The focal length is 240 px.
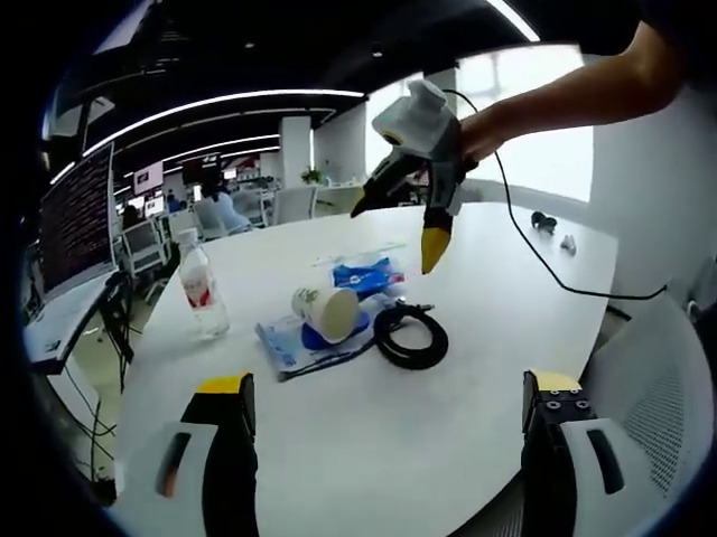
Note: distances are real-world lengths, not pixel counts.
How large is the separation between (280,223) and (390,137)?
70.06 inches

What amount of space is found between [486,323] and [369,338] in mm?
191

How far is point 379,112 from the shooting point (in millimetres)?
3783

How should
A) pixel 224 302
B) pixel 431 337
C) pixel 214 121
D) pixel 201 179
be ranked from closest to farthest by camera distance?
pixel 431 337
pixel 224 302
pixel 201 179
pixel 214 121

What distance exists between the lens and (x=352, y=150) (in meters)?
4.805

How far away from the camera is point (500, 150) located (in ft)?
7.275

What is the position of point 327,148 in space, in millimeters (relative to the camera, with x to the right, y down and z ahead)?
(-1455, -3490, 5695)

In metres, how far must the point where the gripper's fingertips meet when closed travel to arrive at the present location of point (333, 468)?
0.135

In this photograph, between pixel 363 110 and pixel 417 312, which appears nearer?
pixel 417 312

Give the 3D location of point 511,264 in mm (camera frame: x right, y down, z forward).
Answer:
(356, -31, 578)

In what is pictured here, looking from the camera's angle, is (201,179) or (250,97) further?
(250,97)

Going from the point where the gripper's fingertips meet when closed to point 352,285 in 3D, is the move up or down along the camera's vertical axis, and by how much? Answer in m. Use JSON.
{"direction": "up", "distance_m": 0.033}

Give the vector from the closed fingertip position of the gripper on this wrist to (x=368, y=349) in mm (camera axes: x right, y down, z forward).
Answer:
(-15, 50, 189)

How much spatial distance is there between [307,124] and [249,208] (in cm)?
376.4

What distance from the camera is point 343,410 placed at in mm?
223

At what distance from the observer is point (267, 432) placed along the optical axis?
0.185 metres

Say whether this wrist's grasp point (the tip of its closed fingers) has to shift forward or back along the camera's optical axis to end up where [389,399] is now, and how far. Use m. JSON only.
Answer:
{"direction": "forward", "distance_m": 0.112}

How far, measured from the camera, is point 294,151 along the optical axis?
5.040m

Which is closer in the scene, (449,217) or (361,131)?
(449,217)

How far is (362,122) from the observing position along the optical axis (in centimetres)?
426.3

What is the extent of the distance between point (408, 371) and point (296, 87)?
4.735 m

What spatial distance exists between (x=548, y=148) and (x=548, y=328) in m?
2.449

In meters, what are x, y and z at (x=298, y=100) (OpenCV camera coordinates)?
(-1.835, -3.916, 3.966)

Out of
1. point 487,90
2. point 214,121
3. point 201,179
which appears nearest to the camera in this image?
point 487,90

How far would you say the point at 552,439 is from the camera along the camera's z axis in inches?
1.78

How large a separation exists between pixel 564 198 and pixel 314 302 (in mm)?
2526

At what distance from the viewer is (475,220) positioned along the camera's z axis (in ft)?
3.475
